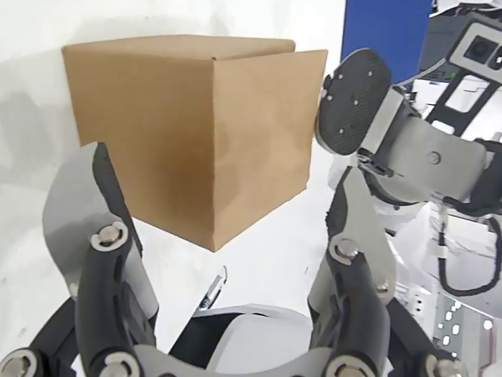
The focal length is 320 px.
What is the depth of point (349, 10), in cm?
102.2
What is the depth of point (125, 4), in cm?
16.2
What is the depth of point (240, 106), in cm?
12.0
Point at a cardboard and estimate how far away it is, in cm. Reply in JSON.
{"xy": [207, 125], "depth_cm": 11.3}
